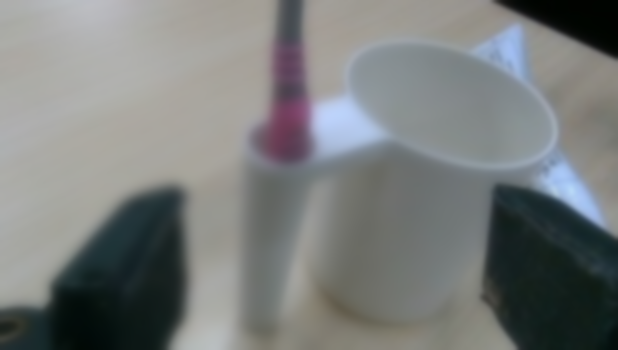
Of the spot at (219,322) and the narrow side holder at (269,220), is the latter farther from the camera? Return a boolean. false
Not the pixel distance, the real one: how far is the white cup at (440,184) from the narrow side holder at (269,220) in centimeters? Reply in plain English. The white cup at (440,184) and the narrow side holder at (269,220) sit about 5.5 centimetres from each other.
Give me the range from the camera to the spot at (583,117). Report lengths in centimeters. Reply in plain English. The distance between the camera and the spot at (583,117) comes out to 37.9 centimetres.
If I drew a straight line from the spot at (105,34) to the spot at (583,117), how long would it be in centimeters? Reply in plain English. The distance from the spot at (105,34) to the spot at (583,117) is 34.6 centimetres.
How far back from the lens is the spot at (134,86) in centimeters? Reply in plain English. The depth of the spot at (134,86) is 31.8 centimetres.
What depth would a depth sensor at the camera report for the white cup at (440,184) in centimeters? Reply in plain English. Seen from the camera, the white cup at (440,184) lies at a depth of 16.2 centimetres.
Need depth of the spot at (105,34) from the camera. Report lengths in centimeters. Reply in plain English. Relative to the camera, the spot at (105,34) sits at a depth of 35.5 centimetres.
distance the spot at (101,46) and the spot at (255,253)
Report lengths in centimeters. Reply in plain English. The Euclidean distance from the spot at (101,46) to the spot at (255,253) measures 23.8 centimetres.
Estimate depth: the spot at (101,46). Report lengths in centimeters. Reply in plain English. In this image, the depth of the spot at (101,46) is roughly 34.5 centimetres.
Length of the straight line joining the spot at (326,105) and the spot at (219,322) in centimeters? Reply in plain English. The estimated distance from the spot at (219,322) to the spot at (326,105) is 10.5 centimetres.
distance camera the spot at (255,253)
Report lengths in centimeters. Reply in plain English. From the lens, the spot at (255,253) is about 17.5 centimetres away.
